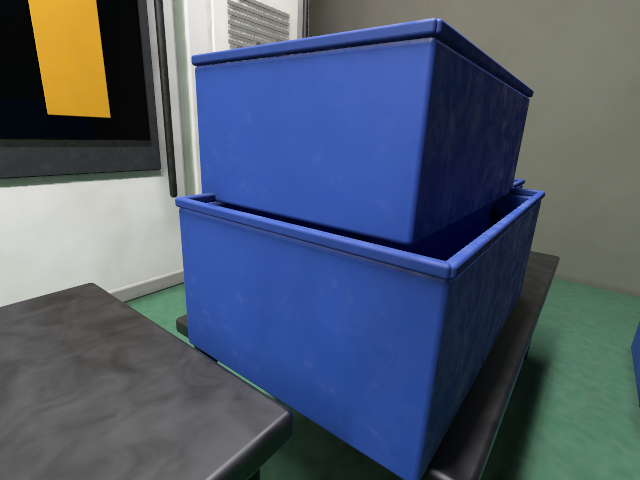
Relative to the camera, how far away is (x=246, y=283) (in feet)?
1.96

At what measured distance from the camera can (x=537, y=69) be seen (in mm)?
2347

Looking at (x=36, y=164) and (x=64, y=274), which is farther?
(x=64, y=274)

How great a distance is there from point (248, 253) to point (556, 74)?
8.577 feet

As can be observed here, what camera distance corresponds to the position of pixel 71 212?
1629mm

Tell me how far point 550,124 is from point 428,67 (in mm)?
2462

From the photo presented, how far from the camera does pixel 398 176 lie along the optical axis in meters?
0.48

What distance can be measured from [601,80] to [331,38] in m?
2.49

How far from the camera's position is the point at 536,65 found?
2346 millimetres

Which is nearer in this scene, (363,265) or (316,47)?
(363,265)

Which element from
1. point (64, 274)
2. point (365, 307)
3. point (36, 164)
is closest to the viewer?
point (365, 307)

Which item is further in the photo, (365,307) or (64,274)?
(64,274)

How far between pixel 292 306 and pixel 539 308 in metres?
0.81

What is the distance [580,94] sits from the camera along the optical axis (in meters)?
2.24

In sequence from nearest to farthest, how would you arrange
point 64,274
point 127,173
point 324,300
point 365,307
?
1. point 365,307
2. point 324,300
3. point 64,274
4. point 127,173

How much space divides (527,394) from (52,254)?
82.07 inches

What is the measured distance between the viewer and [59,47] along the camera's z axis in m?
1.44

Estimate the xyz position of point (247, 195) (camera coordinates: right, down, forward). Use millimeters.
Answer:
(-137, -84, 669)

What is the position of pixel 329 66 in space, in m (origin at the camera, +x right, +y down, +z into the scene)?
(0.014, -0.247, 0.506)

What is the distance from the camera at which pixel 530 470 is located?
1045mm

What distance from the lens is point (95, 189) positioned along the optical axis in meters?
1.69

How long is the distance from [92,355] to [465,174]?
25.44 inches

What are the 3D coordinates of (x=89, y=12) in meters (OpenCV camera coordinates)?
(-0.973, -0.961, 1.499)
